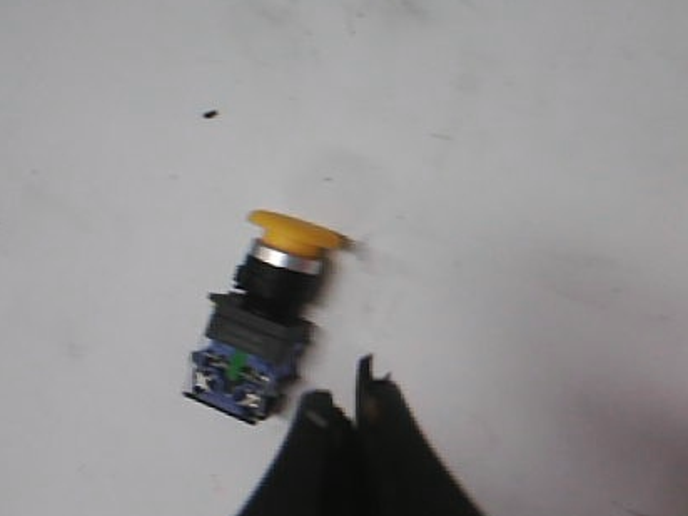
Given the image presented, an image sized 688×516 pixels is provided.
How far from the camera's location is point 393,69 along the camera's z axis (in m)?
0.331

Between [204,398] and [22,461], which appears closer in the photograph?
[204,398]

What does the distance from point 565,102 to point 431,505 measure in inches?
10.08

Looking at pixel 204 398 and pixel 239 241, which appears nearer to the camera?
pixel 204 398

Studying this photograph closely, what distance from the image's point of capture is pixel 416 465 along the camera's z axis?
0.299 feet

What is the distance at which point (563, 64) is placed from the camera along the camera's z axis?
12.37 inches

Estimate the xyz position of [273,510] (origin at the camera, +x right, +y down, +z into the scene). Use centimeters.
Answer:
(-0.7, 2.5, 8.3)

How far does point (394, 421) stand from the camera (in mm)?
102

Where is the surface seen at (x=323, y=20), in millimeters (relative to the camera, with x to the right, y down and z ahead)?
(-9, -99, 339)

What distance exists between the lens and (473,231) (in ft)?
1.049

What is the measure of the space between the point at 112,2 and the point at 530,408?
9.77 inches

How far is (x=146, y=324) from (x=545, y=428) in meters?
0.168

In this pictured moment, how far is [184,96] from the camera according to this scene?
353 mm

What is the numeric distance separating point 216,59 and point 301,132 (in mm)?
51

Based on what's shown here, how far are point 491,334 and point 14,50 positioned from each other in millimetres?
249

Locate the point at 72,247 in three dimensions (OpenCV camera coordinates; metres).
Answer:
(-0.119, -0.004, 0.361)

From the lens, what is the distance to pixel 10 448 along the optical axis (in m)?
0.363

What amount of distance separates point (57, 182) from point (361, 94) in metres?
0.142

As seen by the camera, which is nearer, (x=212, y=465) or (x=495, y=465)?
(x=495, y=465)

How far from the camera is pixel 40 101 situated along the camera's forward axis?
37.0 centimetres

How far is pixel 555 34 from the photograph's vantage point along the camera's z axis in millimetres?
316
